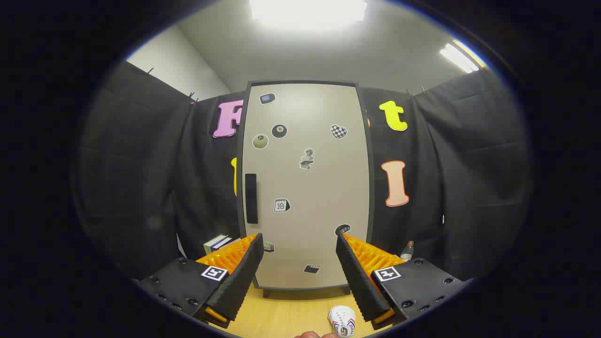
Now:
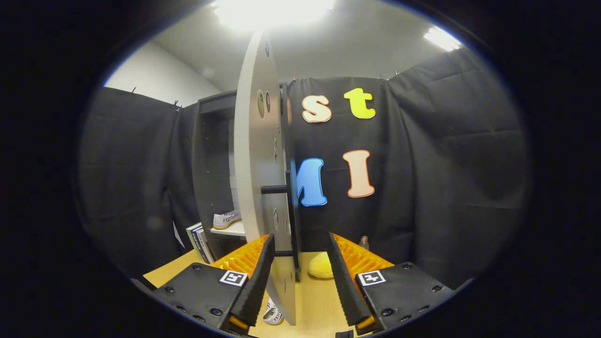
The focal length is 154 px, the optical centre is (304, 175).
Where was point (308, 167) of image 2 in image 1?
hidden
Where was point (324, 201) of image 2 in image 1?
hidden
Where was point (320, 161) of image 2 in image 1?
hidden
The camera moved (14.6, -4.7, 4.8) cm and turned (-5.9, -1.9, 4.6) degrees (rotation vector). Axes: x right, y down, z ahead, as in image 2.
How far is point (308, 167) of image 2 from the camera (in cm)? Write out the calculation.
Same point in image 1: hidden, so can't triangulate
Depth by eye ~ 94.0 cm
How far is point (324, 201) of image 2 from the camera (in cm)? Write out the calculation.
Same point in image 1: hidden, so can't triangulate
Depth by eye ~ 93.2 cm
